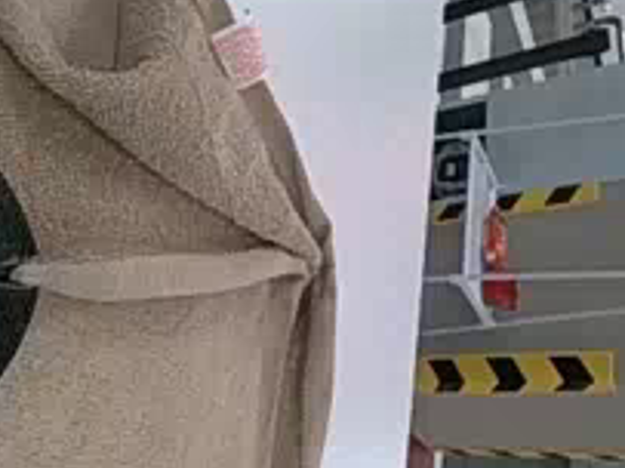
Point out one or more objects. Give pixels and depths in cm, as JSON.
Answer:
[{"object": "towel", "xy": [133, 444], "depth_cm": 24.3}]

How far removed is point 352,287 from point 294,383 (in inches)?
4.54

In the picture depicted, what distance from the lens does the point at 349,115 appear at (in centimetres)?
47.2

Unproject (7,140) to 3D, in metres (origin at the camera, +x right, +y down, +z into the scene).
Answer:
(-0.098, -0.030, 0.208)

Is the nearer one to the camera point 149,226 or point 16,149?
point 16,149

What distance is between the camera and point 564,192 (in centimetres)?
234.0

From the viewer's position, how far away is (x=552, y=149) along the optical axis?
2.368 meters

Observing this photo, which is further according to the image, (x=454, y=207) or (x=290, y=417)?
(x=454, y=207)

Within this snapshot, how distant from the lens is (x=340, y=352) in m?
0.407

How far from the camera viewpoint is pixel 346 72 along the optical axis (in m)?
0.478

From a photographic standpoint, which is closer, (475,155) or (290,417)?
(290,417)

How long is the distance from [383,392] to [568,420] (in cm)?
204.6

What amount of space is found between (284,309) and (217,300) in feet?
0.163

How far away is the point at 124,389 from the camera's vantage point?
0.243m

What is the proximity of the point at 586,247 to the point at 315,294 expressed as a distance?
202.8 centimetres

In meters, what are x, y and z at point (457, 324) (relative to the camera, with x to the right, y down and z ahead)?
(0.463, 0.297, 2.200)

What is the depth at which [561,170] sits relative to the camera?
7.749 ft

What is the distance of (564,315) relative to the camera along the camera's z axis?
1.997m
